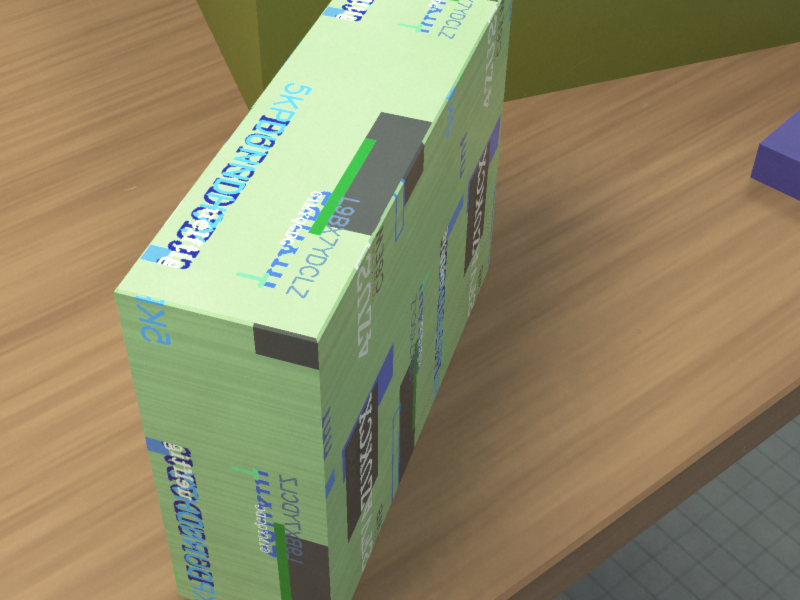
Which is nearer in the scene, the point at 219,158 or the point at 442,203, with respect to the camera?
the point at 219,158

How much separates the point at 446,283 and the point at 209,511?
0.434ft

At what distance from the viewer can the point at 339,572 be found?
0.381m

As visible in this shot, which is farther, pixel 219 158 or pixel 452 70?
pixel 452 70

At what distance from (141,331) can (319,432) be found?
0.182 feet

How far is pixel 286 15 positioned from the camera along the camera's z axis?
0.553 meters

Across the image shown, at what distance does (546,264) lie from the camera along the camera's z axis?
540 mm

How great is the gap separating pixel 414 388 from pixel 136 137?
10.04 inches

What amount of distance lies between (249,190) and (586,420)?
0.195 m

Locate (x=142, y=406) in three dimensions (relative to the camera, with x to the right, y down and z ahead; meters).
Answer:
(-0.075, 0.031, 0.340)

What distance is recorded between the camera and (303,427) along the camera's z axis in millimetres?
322

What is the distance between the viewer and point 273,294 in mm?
308

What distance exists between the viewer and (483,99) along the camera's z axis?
0.432 metres

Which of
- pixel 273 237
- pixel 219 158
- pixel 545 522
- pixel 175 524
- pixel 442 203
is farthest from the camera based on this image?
pixel 545 522

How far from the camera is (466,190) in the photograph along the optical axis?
0.441 metres

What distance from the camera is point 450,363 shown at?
0.494 m

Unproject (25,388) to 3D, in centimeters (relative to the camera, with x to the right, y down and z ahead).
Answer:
(-15.4, 3.6, 48.0)

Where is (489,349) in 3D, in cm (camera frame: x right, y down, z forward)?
(3.8, 2.1, 50.0)

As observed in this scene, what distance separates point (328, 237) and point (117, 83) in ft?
1.186

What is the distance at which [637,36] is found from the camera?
638 millimetres

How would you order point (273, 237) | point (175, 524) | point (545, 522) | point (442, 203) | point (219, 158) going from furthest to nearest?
point (545, 522) > point (442, 203) > point (175, 524) > point (219, 158) > point (273, 237)

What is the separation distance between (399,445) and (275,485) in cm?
9.2

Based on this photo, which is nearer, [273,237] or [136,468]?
[273,237]
